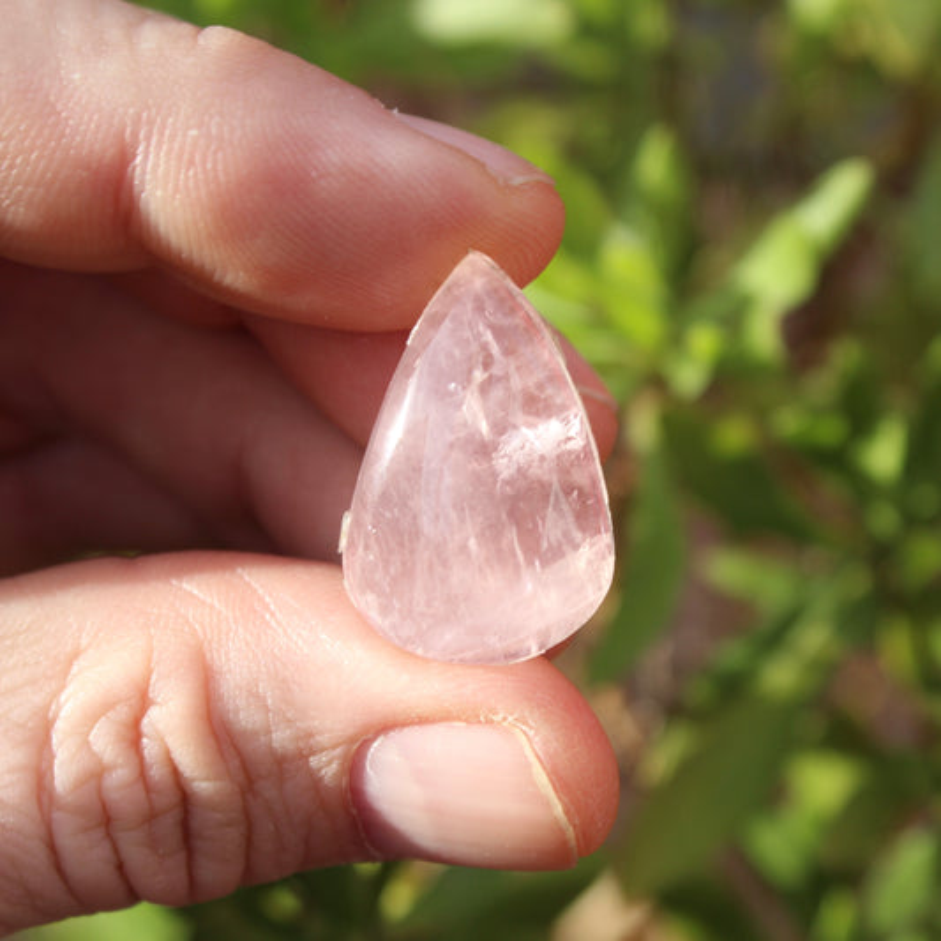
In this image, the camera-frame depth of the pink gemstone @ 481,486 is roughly 13.3 centimeters.
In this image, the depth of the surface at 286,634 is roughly 13.4 centimeters.
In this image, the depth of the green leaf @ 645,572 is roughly 17.5 centimeters.
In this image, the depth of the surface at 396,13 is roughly 20.2 centimeters.
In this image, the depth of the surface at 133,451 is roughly 16.8 centimeters.
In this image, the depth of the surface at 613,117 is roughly 21.8 centimeters.
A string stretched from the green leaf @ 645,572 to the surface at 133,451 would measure 4.9 centimeters.
